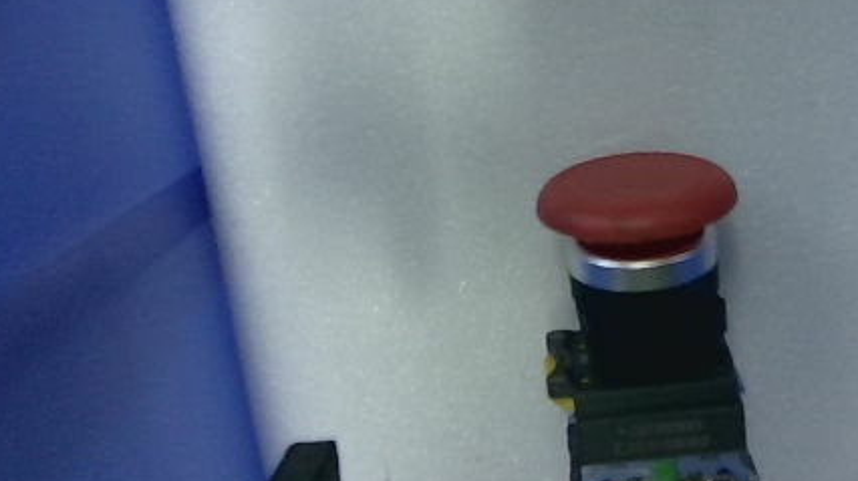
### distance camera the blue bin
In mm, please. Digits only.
149

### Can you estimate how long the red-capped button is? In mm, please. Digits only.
36

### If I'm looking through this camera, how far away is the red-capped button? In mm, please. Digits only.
169

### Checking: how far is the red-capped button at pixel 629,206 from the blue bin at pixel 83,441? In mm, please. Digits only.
98

